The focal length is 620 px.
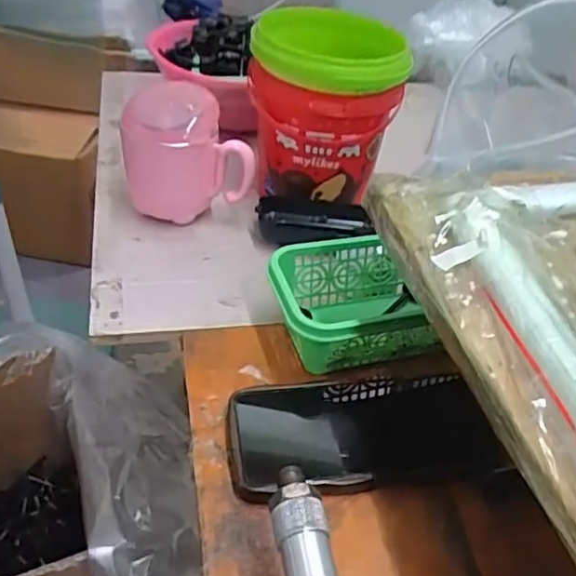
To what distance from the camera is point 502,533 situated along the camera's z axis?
0.340 m

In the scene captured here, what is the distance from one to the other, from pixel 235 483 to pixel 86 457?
0.976 feet

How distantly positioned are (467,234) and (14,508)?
2.489ft

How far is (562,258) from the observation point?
31.6 centimetres

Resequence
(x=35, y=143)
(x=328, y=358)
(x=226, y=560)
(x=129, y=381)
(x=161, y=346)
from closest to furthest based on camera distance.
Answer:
(x=226, y=560) < (x=328, y=358) < (x=129, y=381) < (x=161, y=346) < (x=35, y=143)

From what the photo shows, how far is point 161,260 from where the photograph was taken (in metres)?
0.523

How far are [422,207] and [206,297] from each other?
0.667 feet

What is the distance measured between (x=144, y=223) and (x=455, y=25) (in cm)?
57.1

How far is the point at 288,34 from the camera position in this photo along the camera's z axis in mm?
562

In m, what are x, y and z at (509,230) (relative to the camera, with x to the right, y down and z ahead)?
(0.116, -0.030, 0.320)

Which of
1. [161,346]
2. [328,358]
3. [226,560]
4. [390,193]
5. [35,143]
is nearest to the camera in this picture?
[226,560]

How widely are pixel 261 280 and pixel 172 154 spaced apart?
12.5 centimetres

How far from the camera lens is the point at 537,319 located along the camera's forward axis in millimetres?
266

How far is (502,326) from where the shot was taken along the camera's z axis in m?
0.274

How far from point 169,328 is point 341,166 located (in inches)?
8.32

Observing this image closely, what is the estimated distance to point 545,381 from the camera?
0.243 meters

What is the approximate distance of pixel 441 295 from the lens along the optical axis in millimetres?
296

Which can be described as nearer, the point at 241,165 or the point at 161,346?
the point at 241,165

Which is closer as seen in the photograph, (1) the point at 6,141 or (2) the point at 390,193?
(2) the point at 390,193

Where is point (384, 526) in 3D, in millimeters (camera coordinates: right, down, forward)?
(55, 136, 346)

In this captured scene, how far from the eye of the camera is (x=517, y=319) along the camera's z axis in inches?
10.66

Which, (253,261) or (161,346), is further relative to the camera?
(161,346)

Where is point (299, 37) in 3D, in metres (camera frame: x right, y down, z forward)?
(0.011, -0.221, 0.561)
